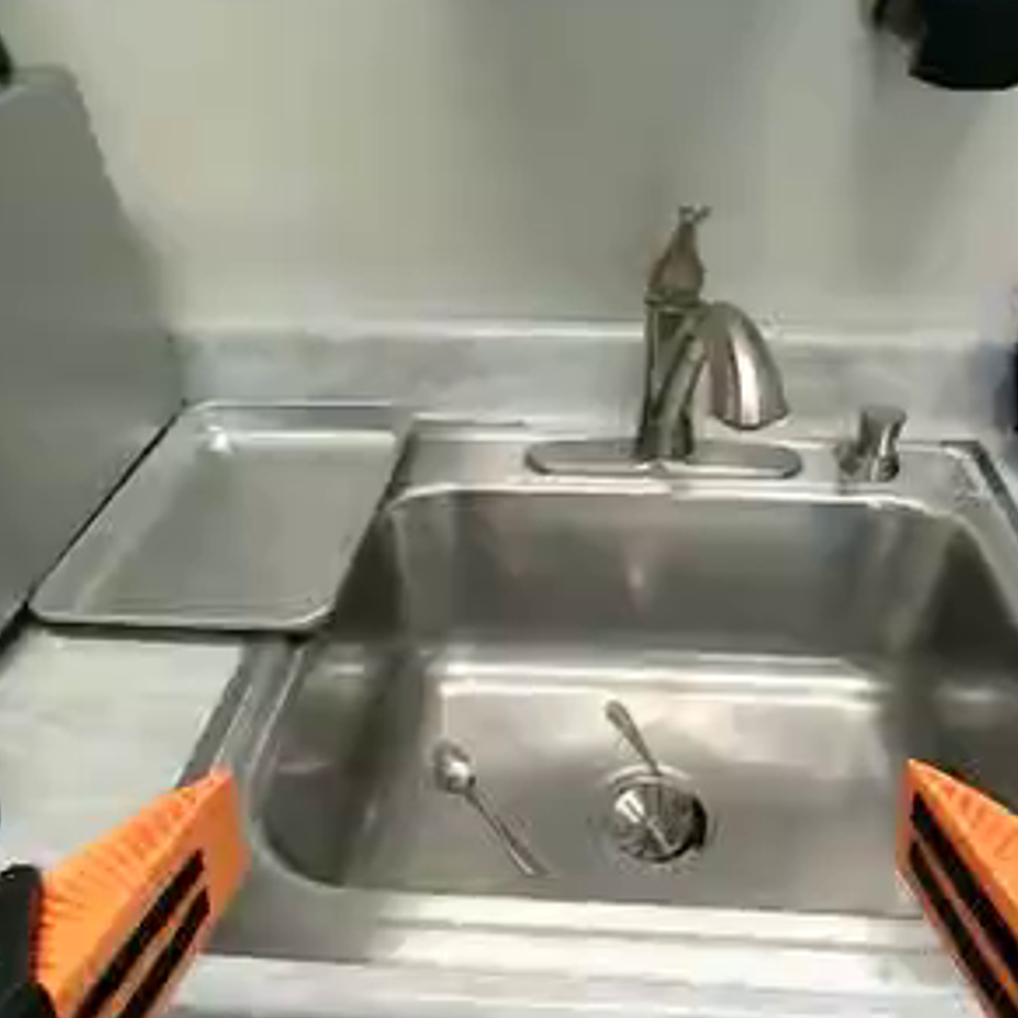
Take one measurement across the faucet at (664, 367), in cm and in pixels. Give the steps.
True size ≈ 19.6 cm
Edge pixels: (664, 246), (664, 470)
Apparent size = 470 − 246 = 224 px
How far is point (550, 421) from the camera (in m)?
0.85
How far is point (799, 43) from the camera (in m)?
0.66
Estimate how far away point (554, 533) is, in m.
0.80
